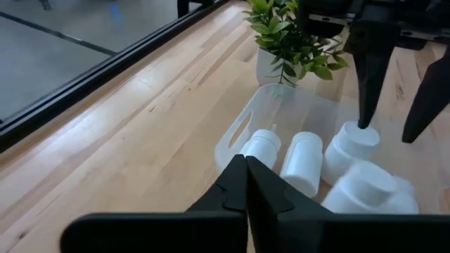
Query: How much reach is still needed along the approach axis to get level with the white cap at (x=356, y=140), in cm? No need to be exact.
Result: 11 cm
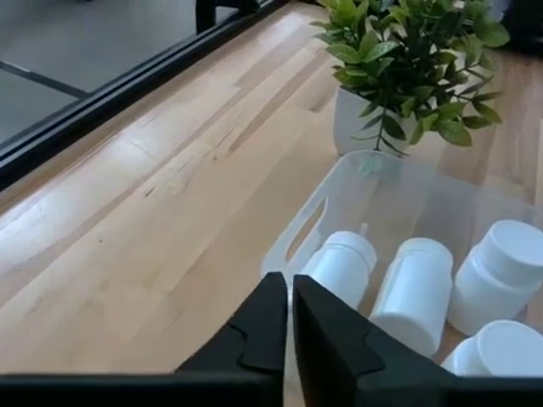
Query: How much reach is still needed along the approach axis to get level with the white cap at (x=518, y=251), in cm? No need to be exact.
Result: 11 cm
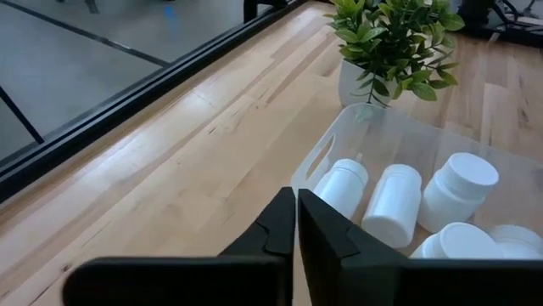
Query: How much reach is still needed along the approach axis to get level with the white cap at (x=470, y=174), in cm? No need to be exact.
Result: 10 cm
